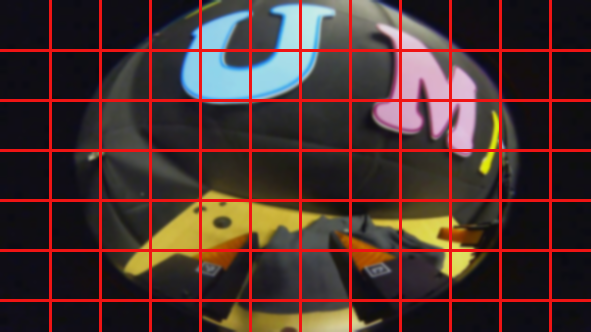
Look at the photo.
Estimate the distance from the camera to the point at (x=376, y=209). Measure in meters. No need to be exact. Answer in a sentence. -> From the lens, the point at (x=376, y=209) is about 0.37 m away.
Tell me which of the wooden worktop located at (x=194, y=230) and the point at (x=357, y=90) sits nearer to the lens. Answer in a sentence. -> In this photo, of the wooden worktop located at (x=194, y=230) and the point at (x=357, y=90), the one closer to the camera is the point at (x=357, y=90).
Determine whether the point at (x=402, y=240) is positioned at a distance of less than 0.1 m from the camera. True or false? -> False.
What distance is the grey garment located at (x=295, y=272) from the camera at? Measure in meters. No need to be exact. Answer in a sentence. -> The camera is separated from the grey garment located at (x=295, y=272) by 0.23 m.
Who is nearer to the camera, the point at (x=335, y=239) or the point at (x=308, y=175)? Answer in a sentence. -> Comparing the point at (x=335, y=239) with the point at (x=308, y=175), the nearer to the camera is the point at (x=335, y=239).
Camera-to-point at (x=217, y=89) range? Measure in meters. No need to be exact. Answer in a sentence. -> In this image, the depth of the point at (x=217, y=89) is roughly 0.23 m.
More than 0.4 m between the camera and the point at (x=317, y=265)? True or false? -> False.
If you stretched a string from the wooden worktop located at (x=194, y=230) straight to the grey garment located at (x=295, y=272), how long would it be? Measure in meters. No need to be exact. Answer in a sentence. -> The wooden worktop located at (x=194, y=230) and the grey garment located at (x=295, y=272) are 0.29 m apart.
